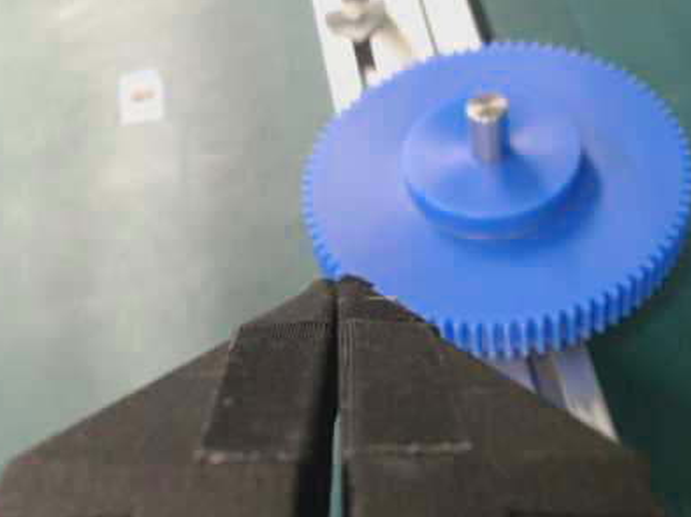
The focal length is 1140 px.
The distance between the camera and the spot at pixel (224, 401) comes out to 0.109 meters.
The camera is separated from the spot at pixel (665, 162) by 0.318 meters.
The range from the camera to the spot at pixel (577, 164) is 0.312 meters.
In this image, the depth of the spot at pixel (463, 143) is roughly 0.325 meters.
Between the spot at pixel (568, 327) and the spot at pixel (656, 306), the greater distance from the camera belongs to the spot at pixel (656, 306).
The spot at pixel (565, 357) sits 0.327 meters from the camera.
